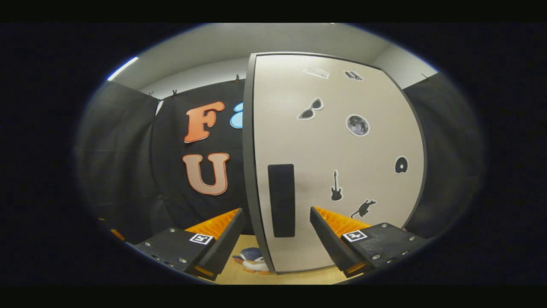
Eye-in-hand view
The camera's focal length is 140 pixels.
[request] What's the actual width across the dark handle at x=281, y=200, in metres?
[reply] 0.038 metres
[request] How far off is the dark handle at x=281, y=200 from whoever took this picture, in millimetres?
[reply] I'd estimate 198 millimetres.
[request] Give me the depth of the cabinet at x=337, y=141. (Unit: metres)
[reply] 0.205 metres, roughly.
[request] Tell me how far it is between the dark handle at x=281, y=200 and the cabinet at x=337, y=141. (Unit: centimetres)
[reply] About 14.0 centimetres, straight-line.
